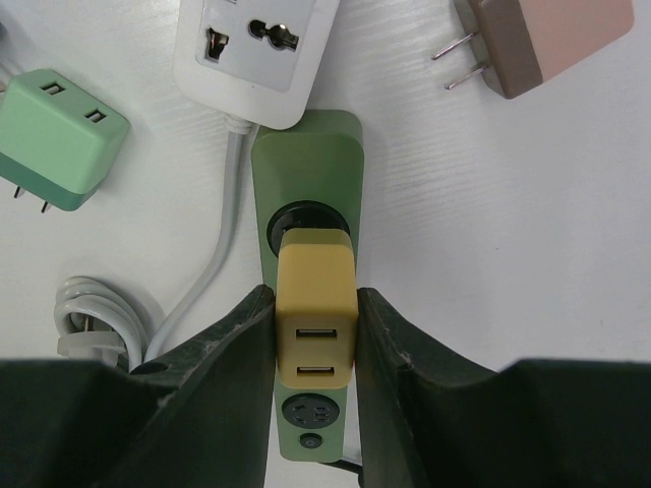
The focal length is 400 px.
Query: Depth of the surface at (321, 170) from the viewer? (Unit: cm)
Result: 15.8 cm
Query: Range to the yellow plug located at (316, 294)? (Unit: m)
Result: 0.123 m
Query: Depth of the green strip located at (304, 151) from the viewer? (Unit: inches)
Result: 6.1 in
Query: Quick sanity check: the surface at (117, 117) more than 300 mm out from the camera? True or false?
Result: false
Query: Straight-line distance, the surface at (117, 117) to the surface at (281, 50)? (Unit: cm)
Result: 8.6 cm
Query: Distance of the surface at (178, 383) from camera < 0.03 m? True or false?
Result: false
